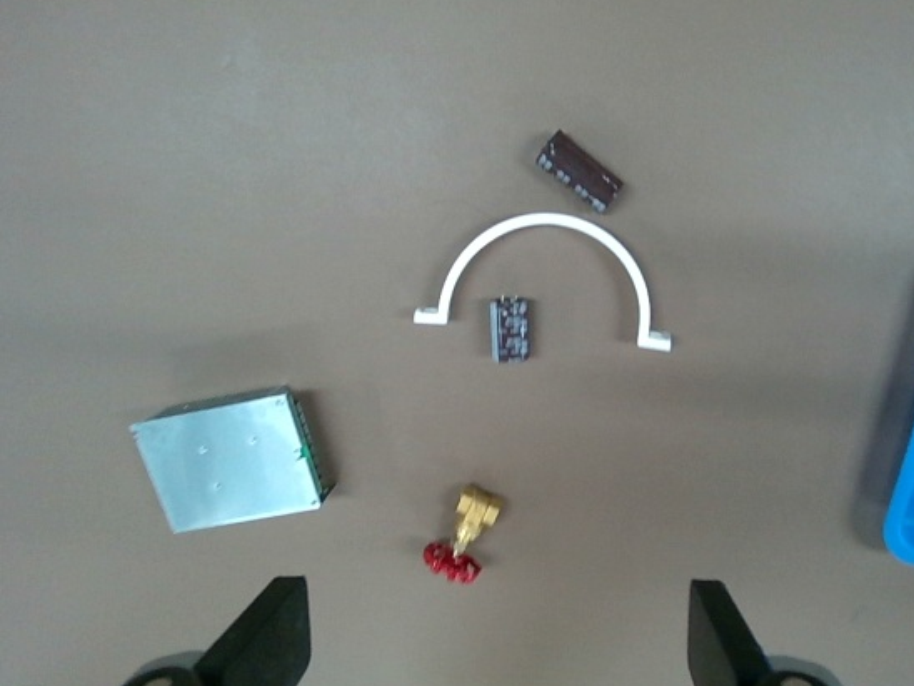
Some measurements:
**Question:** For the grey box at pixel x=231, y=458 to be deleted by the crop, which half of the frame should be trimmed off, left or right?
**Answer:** left

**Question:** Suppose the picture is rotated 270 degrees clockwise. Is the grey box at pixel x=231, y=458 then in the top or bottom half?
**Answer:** bottom

